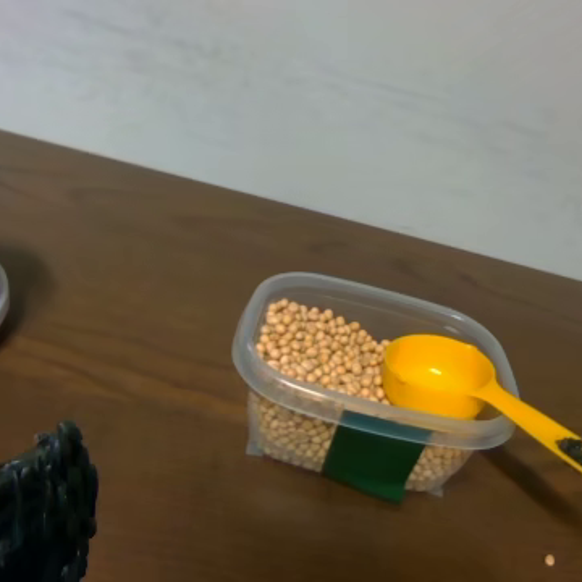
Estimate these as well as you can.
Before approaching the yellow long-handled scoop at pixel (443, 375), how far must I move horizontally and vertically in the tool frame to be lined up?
Right by 2.3 inches, down by 4.2 inches
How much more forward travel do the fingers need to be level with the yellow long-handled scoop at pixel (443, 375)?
7.6 inches
